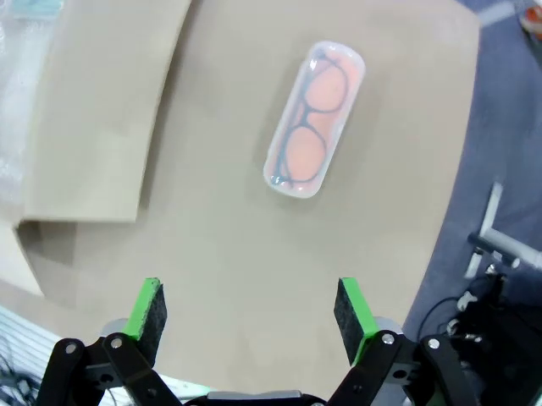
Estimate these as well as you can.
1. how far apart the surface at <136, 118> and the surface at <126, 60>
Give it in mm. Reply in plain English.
In the real scene, the surface at <136, 118> and the surface at <126, 60> are separated by 60 mm, point to point.
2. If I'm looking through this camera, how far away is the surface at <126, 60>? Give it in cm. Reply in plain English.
The camera sees the surface at <126, 60> at a depth of 24.6 cm.
